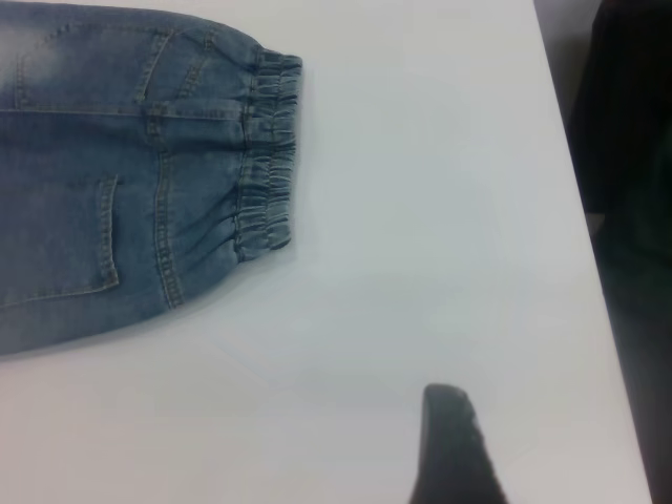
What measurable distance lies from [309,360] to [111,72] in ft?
1.010

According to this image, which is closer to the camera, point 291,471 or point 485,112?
point 291,471

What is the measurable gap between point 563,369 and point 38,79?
1.560 ft

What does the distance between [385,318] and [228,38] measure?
0.289 metres

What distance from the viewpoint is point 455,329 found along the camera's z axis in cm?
43.4

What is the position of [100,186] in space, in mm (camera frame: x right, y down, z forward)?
(-180, -55, 502)

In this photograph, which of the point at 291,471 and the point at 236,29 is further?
the point at 236,29

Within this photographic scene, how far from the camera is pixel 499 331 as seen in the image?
1.419 ft

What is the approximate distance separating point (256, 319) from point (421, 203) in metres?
0.156

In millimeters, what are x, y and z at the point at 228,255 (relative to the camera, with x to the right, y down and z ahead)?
(-73, -1, 454)

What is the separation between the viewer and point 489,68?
570 mm

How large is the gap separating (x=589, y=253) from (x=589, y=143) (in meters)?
0.450

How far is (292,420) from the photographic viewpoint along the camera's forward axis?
0.401 meters

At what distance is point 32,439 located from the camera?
0.397 metres

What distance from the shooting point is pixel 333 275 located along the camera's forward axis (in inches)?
18.00

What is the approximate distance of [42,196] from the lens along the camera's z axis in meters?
0.499

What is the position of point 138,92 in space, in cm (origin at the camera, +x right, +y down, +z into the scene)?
(-15.8, -13.5, 52.9)

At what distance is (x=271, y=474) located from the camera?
38.4 cm

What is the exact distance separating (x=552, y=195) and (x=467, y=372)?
16.5cm

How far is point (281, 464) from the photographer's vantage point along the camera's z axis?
1.268ft
